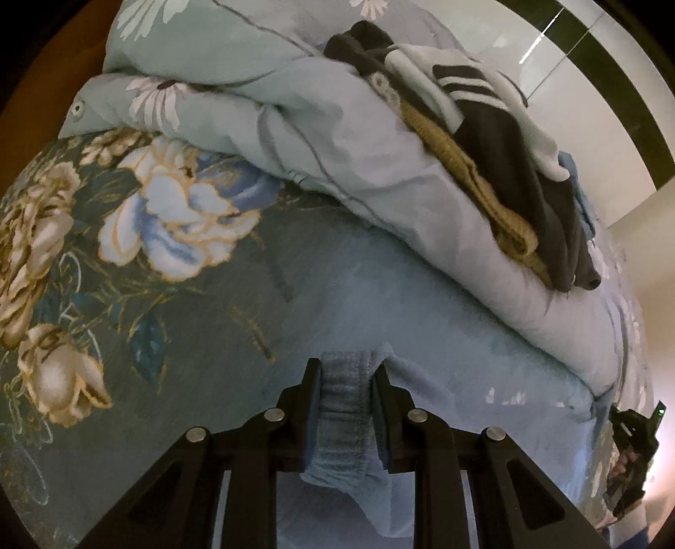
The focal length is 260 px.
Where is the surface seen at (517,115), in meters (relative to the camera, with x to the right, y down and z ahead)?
(0.175, -0.180, 0.166)

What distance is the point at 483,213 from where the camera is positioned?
20.2cm

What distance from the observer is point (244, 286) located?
0.184 m

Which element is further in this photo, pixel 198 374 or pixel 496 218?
pixel 496 218

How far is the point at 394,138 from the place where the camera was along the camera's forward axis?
18.3cm

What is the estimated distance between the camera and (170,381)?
14.3 cm

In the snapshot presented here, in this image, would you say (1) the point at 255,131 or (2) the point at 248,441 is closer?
(2) the point at 248,441

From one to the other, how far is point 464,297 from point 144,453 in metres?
0.309

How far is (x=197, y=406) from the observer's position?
0.143 metres

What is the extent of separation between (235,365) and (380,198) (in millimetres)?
165

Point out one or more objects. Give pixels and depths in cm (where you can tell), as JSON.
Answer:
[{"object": "dark floral bedsheet", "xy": [106, 262]}, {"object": "rolled-up pale blue duvet", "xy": [380, 139], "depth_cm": 17.8}]

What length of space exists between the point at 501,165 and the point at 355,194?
14.9cm

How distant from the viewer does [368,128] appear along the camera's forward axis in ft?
0.569

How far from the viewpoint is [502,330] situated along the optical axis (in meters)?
0.249

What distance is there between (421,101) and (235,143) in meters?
0.179

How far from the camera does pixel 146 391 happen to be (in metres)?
0.133

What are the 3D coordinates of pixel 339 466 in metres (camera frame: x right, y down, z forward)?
(0.000, 0.074, 0.097)

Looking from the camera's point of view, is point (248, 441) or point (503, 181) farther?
point (503, 181)
